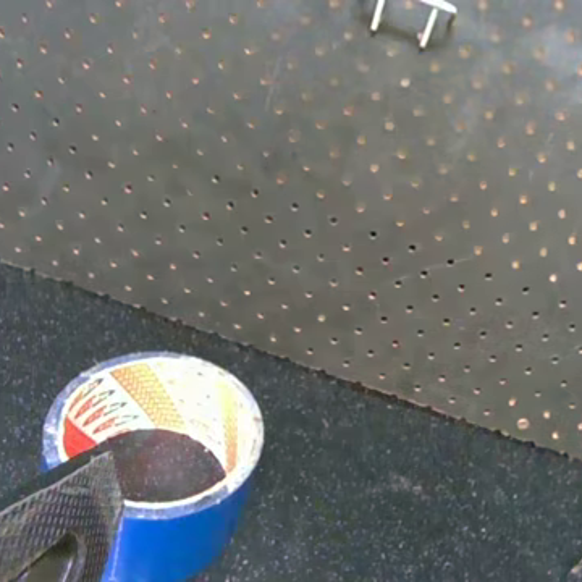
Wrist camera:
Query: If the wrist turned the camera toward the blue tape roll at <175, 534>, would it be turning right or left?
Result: Left.
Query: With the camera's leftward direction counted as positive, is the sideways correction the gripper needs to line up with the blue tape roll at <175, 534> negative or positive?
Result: Positive.
